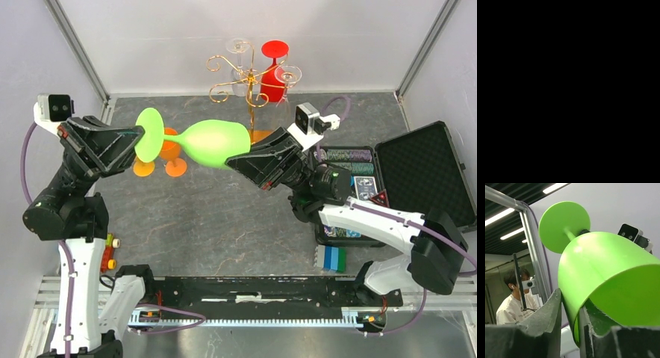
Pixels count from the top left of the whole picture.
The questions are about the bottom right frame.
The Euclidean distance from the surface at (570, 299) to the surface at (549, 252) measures 27.3 inches.
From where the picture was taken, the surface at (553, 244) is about 10.2 inches away.
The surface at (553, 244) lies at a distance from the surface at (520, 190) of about 109.6 inches.
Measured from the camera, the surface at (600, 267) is 4.7 inches away.
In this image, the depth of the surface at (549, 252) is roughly 31.6 inches.
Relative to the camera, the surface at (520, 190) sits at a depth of 105.8 inches.
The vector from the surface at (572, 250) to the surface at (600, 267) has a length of 1.6 inches.
